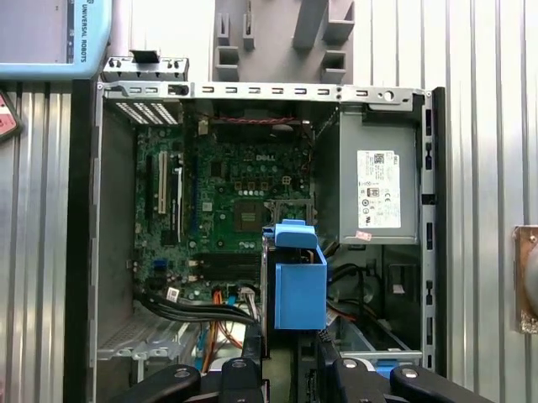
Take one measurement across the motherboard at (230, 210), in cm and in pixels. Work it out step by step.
Real size ~ 24.4 cm
Edges: (136, 207), (313, 213)
Size in pixels = sqrt((313 - 136)**2 + (213 - 207)**2) = 177 px
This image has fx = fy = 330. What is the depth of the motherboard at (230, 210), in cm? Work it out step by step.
Distance from the camera = focal length * real size / size in pixels = 330 * 24.4 / 177 = 45.5 cm
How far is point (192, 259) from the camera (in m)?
0.45
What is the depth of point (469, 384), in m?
0.49
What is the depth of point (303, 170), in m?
0.47
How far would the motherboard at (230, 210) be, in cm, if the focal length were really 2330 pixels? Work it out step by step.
Distance from the camera = focal length * real size / size in pixels = 2330 * 24.4 / 177 = 321.2 cm
